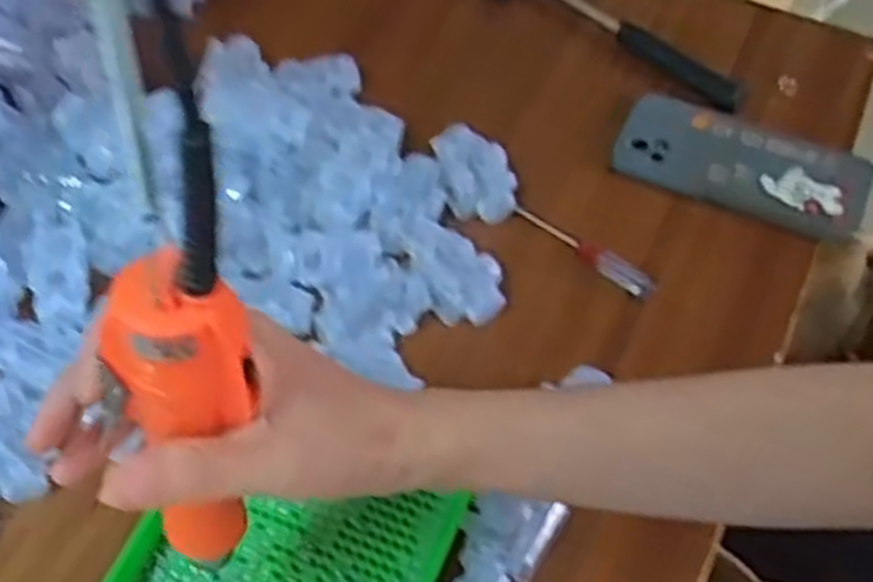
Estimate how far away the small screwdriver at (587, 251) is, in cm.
64.5
